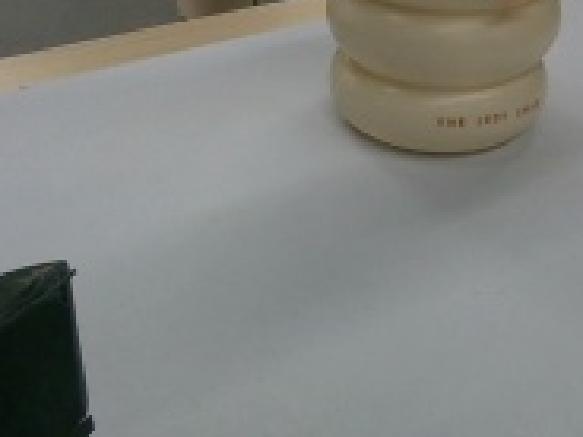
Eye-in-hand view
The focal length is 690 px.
- how far away is the surface at (410,330) from the camera in this shot
Answer in cm. Digits only.
= 22.0
- I'm trying to figure out if the surface at (286,58) or the cup near (451,11) is closer to the camera. Which?
= cup near (451,11)
- Work out which of the surface at (422,118) and the surface at (36,1) is closer to the camera.
= surface at (422,118)
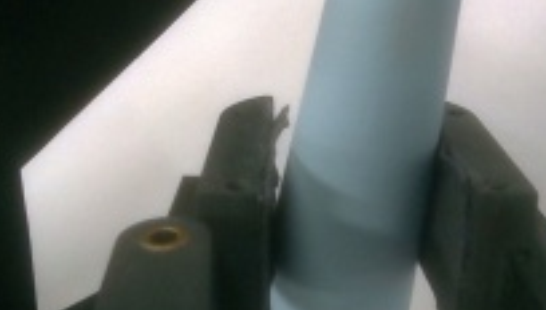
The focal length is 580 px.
- how far away is the brush handle near (368,172) from the camera in this shot
Answer in cm. Digits only.
= 7.9
- Work out which of the surface at (311,281) and the surface at (145,132) is closer to the camera.
= surface at (311,281)
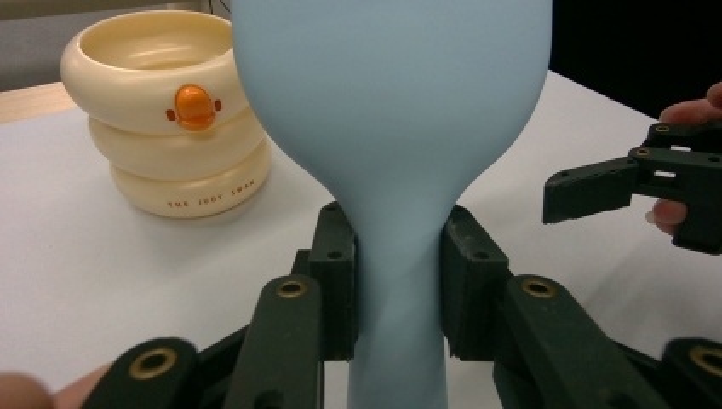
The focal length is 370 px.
- how far away is the surface at (82,264) from the camera in this shot
Answer in cm. Digits only.
= 21.0
- Work out which of the surface at (338,382) and the surface at (397,355) is closer to the camera.
= surface at (397,355)
